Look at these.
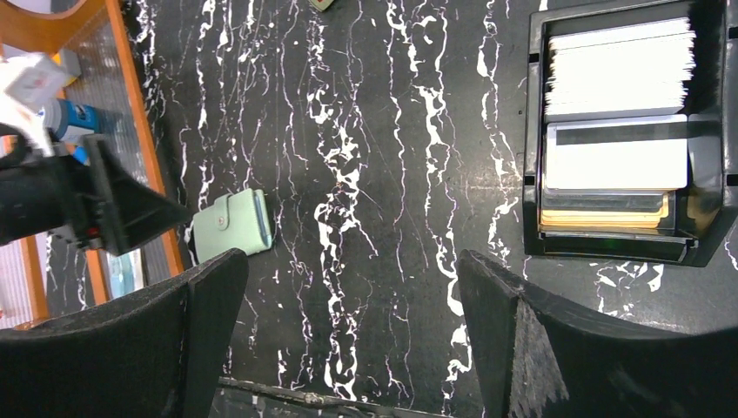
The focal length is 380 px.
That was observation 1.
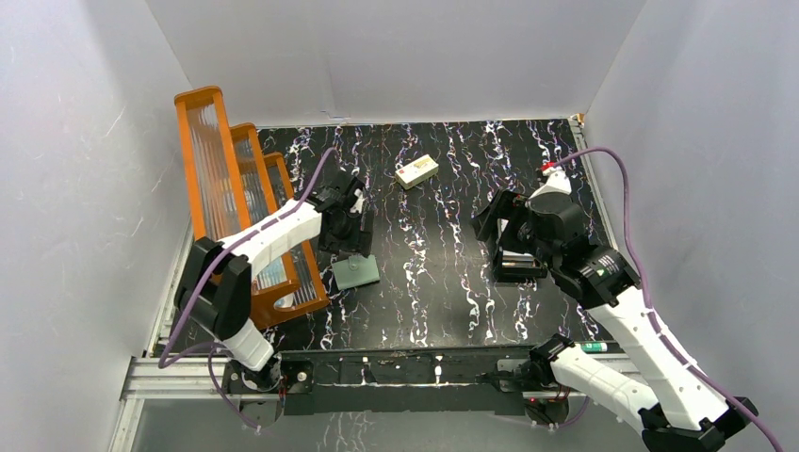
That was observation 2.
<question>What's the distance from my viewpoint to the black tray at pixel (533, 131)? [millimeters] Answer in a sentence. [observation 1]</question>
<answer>It's about 269 millimetres away.</answer>
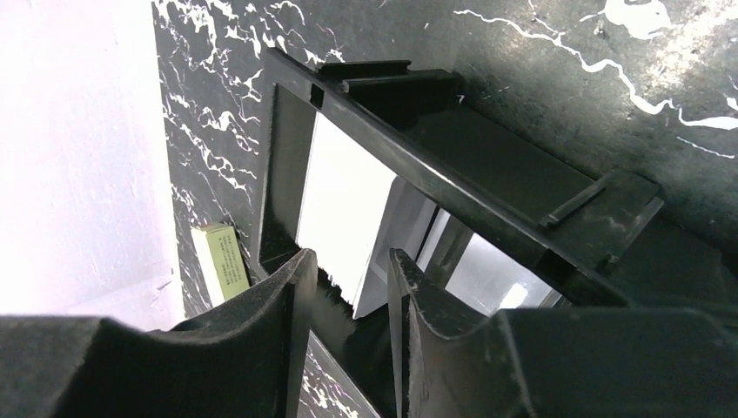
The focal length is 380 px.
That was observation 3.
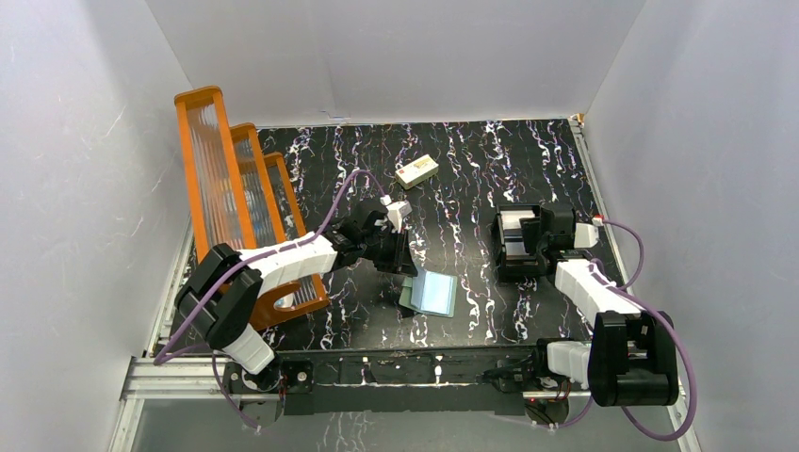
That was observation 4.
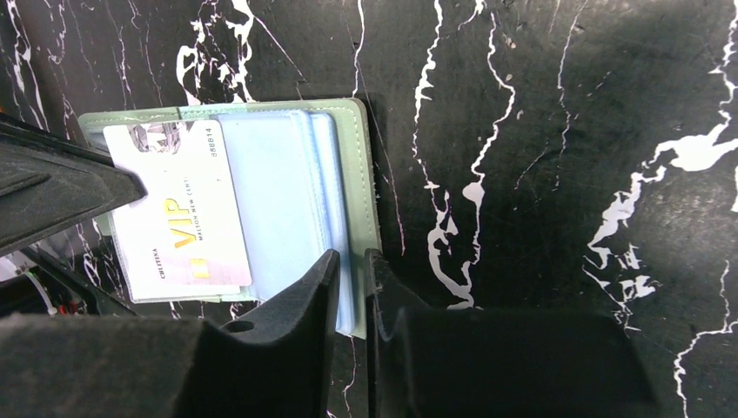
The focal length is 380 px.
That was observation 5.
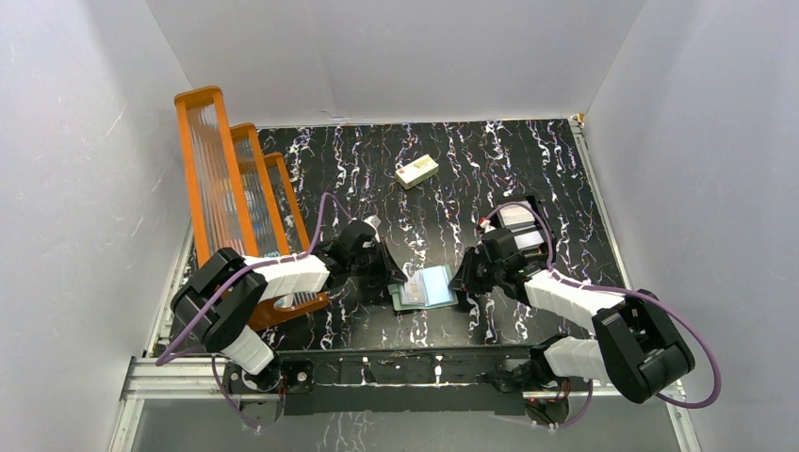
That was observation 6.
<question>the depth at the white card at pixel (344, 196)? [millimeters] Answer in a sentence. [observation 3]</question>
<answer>Its depth is about 162 millimetres.</answer>
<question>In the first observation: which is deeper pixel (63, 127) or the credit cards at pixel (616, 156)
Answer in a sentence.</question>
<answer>The more distant is pixel (63, 127).</answer>
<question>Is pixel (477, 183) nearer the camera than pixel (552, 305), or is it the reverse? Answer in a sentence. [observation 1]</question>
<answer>Pixel (552, 305) is nearer.</answer>
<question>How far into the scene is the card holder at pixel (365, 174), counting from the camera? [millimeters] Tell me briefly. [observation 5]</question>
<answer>Close to 139 millimetres.</answer>
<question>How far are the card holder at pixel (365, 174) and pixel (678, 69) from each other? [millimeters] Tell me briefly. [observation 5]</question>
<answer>Straight line: 92 millimetres.</answer>
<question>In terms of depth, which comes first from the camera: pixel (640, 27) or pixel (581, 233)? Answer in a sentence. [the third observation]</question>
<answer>That would be pixel (581, 233).</answer>
